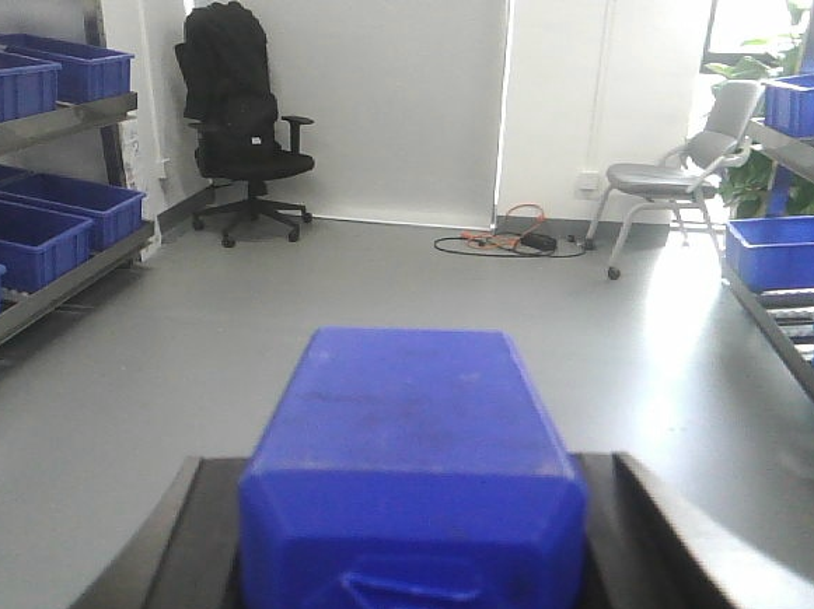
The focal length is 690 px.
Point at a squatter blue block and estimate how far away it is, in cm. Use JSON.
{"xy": [412, 489], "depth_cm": 7.6}
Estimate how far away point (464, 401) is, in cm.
9.3
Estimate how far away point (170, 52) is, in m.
3.492
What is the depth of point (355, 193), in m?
3.926
